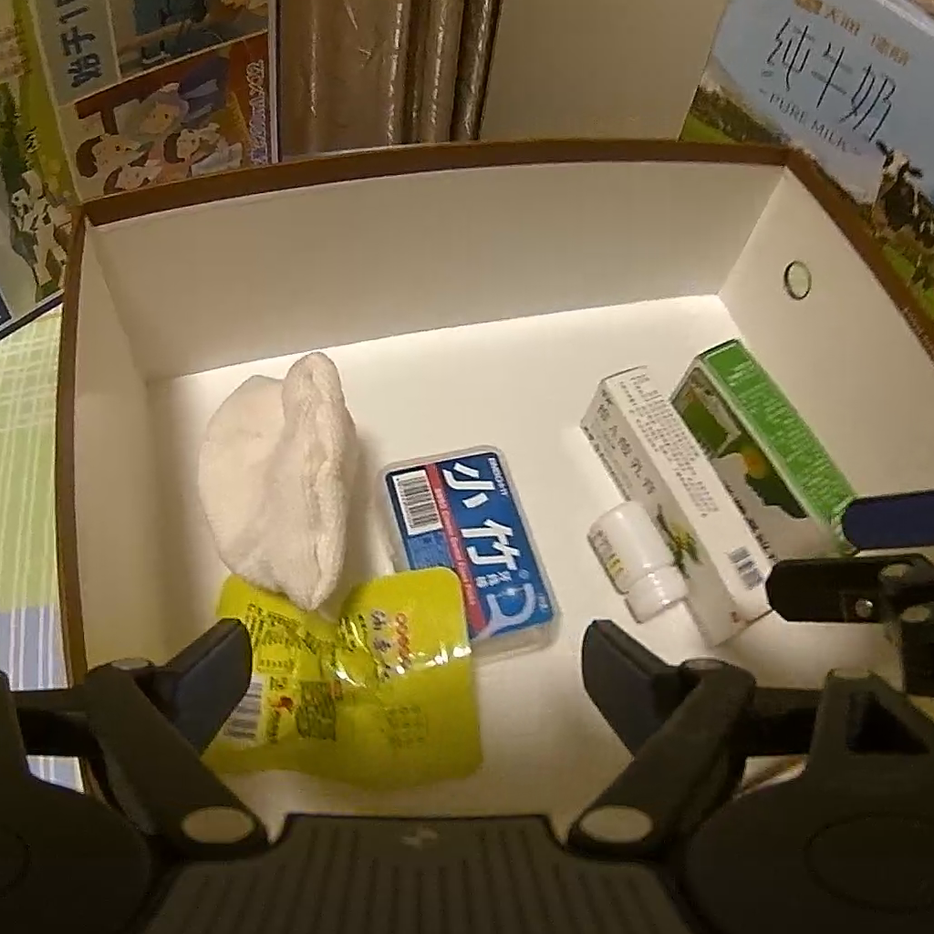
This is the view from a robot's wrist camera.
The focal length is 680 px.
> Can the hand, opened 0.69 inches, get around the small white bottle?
Nope.
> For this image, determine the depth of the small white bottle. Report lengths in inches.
About 10.7 inches.
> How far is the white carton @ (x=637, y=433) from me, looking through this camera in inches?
About 11.2 inches.
